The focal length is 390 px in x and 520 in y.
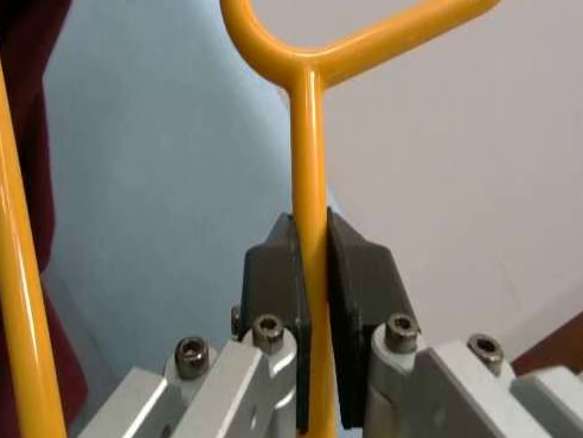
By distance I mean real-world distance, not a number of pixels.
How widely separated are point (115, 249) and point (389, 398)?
52.9 centimetres

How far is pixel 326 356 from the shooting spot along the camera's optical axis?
0.122 meters

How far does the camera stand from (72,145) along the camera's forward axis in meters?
0.534

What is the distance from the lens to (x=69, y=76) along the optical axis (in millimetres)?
531

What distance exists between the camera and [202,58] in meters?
0.510

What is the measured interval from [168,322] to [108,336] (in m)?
0.092

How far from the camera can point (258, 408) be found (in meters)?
0.075

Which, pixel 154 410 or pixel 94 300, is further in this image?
pixel 94 300

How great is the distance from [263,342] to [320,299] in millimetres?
41

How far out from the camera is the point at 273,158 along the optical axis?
0.514 m

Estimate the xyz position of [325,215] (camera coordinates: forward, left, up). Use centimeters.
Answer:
(13.0, -1.1, 0.1)

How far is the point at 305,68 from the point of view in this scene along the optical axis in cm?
13.3

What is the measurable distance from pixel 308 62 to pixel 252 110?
392 mm

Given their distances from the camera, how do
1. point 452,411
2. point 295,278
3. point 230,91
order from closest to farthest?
point 452,411
point 295,278
point 230,91

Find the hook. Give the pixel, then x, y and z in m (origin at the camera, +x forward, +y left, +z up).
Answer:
(382,44), at (0.140, -0.032, 0.046)

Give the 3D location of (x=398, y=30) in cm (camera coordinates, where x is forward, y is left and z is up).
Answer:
(14.1, -3.8, 5.0)

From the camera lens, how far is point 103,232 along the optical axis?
537mm

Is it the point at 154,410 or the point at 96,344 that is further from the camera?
the point at 96,344
